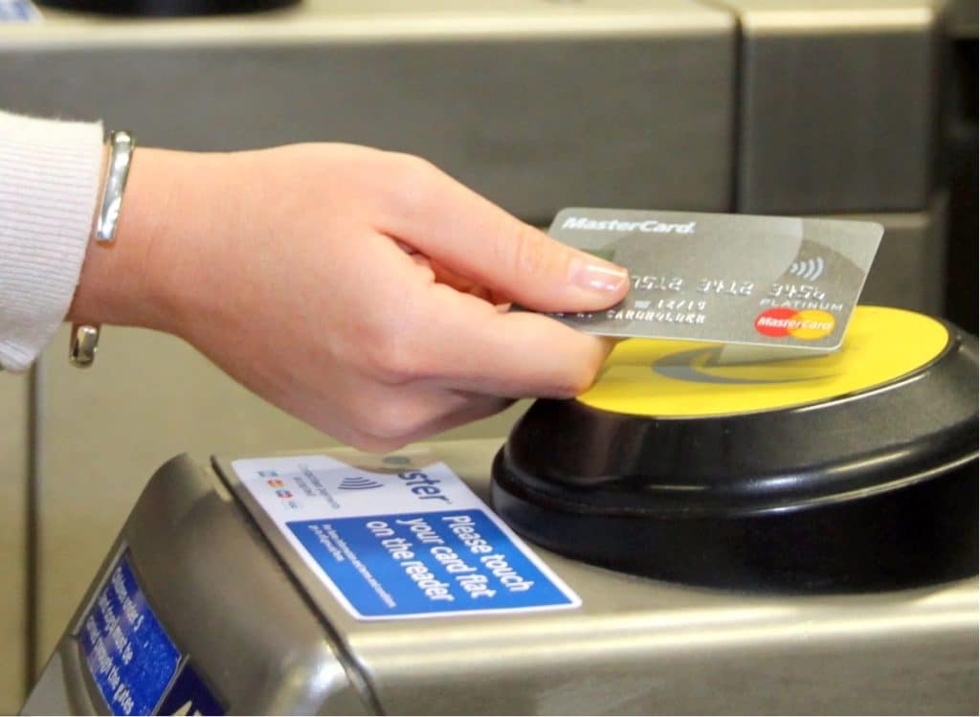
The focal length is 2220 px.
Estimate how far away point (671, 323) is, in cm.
56.5
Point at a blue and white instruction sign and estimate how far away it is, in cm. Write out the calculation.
Position in the image: (402, 540)
Endpoints: (232, 463), (578, 604)
Size in pixels = sqrt((578 - 232)^2 + (604 - 463)^2) = 374 px
True size ≈ 9.4 cm
Depth = focal length * true size / size in pixels = 2220 * 9.4 / 374 = 55.8 cm
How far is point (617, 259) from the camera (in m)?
0.597
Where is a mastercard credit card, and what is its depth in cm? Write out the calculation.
Position in the image: (724, 275)
Endpoints: (551, 234), (862, 286)
Size in pixels = sqrt((862 - 551)^2 + (286 - 234)^2) = 315 px
True size ≈ 8.2 cm
Depth = focal length * true size / size in pixels = 2220 * 8.2 / 315 = 57.8 cm
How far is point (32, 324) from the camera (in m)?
0.635
